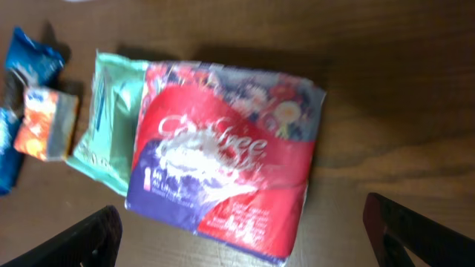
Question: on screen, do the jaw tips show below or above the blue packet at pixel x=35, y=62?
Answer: below

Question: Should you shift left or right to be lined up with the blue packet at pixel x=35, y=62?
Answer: left

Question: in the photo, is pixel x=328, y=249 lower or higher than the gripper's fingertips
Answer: lower

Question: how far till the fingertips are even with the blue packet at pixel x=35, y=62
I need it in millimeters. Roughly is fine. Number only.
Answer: 193

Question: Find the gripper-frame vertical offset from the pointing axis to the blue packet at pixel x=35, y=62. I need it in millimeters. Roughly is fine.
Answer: 33 up

